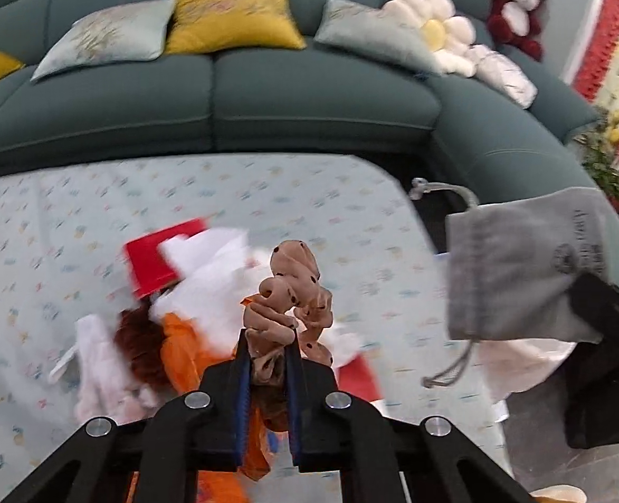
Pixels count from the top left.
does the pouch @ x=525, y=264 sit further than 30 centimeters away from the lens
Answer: no
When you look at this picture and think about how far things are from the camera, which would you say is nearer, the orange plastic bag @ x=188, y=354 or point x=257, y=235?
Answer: Looks like the orange plastic bag @ x=188, y=354.
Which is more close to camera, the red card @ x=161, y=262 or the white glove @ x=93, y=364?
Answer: The nearer one is the white glove.
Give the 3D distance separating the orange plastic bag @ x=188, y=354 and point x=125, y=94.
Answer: About 75.1 centimeters, straight-line.
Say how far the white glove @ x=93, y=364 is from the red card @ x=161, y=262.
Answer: Approximately 11.3 centimeters.
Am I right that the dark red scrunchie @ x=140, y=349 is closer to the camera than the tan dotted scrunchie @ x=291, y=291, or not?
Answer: no
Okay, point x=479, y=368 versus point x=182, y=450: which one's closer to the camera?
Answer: Looks like point x=182, y=450.
